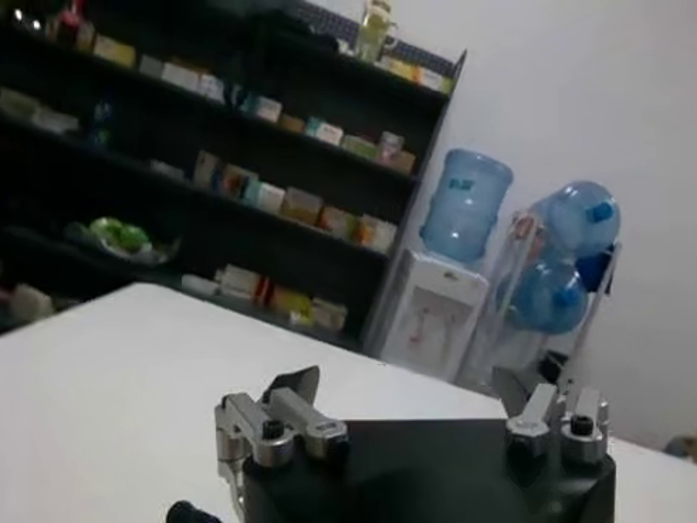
please estimate depth for the spot at (337, 365)
In m, please. Answer in a sentence.
Relative to the camera, the spot at (337, 365) sits at a depth of 0.62 meters.
How far into the scene is the spot at (520, 252), counting from the camera, in m? Answer in a sentence.
The camera is separated from the spot at (520, 252) by 1.77 meters.
the depth at the spot at (374, 340), in m? Answer in a sentence.
The spot at (374, 340) lies at roughly 1.80 meters from the camera.
How far does the camera sit from the spot at (686, 199), in m? Answer in a sentence.
Measured from the camera, the spot at (686, 199) is 1.98 meters away.
Find the distance between the spot at (645, 260) and the camera. In m, please. Answer in a sentence.
In this image, the depth of the spot at (645, 260) is roughly 2.02 meters.
Tell me how far into the scene the spot at (639, 147) sits, measured from the camera. In m, please. Answer in a sentence.
The spot at (639, 147) appears at a camera distance of 1.95 meters.
Distance of the spot at (649, 446) from the lens, in m? Answer in a sentence.
The spot at (649, 446) sits 2.13 meters from the camera.
